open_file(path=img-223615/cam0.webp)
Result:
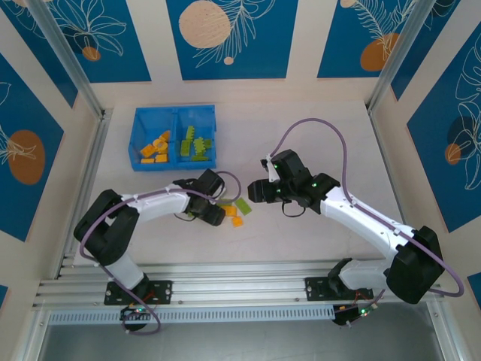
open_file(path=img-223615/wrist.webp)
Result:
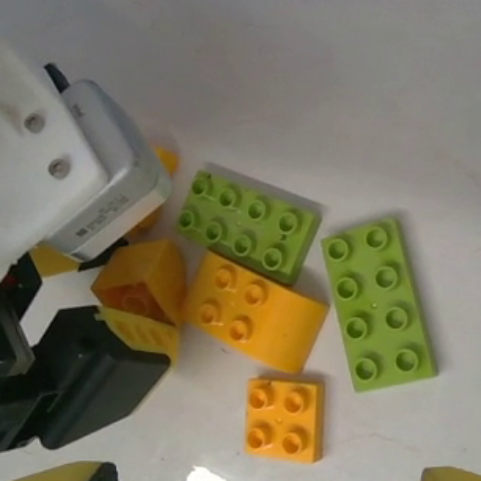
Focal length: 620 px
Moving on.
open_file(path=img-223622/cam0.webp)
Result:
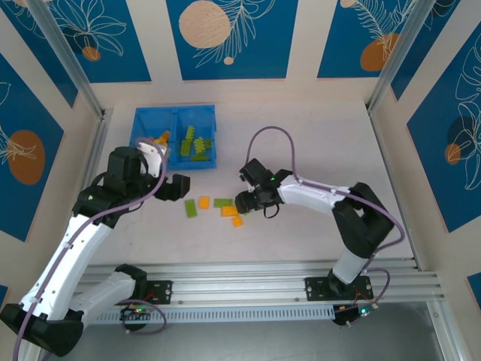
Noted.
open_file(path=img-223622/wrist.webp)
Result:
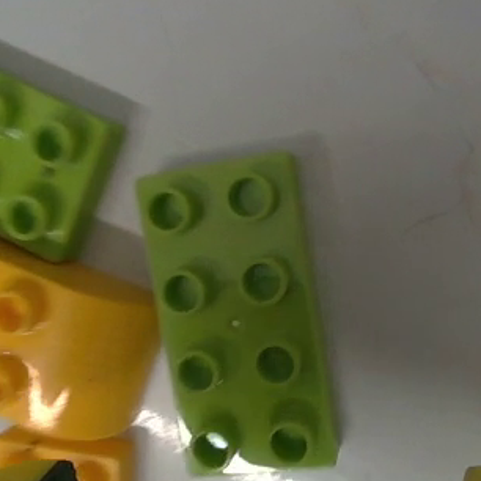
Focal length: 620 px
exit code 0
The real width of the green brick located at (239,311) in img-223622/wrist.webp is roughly 33 millimeters.
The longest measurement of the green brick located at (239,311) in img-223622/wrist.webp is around 62 millimeters.
